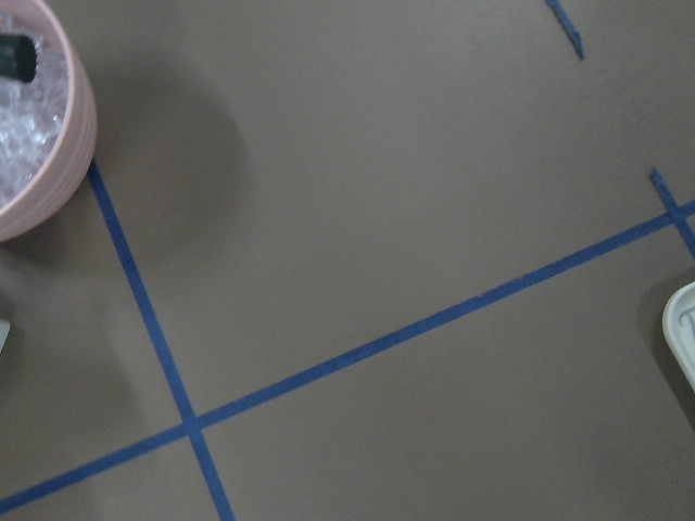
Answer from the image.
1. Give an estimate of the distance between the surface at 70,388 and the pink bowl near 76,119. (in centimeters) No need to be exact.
19 cm
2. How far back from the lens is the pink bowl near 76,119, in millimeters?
333 mm
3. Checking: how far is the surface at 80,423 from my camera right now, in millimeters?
370 mm
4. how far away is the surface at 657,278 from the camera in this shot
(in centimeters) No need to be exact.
38 cm
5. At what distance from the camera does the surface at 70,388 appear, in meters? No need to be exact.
0.37 m
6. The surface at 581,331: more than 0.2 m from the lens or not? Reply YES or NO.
YES
